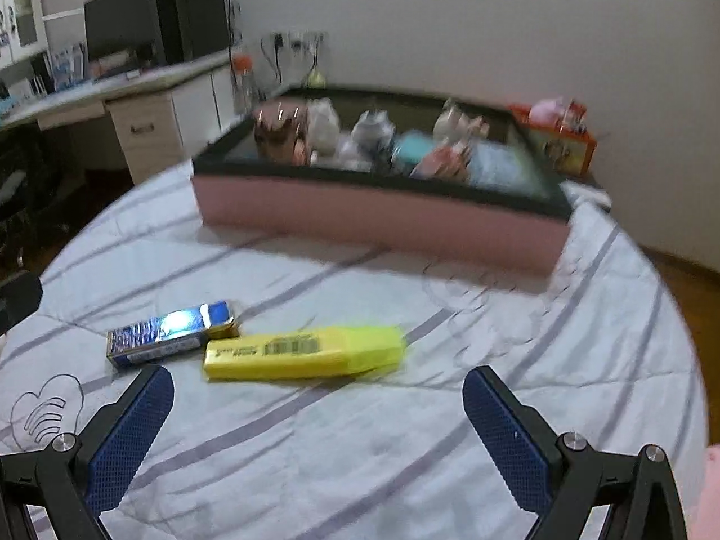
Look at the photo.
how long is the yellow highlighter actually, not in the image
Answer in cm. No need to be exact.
close to 10 cm
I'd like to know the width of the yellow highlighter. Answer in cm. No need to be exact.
About 2 cm.
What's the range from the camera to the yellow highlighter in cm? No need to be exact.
Depth: 16 cm.
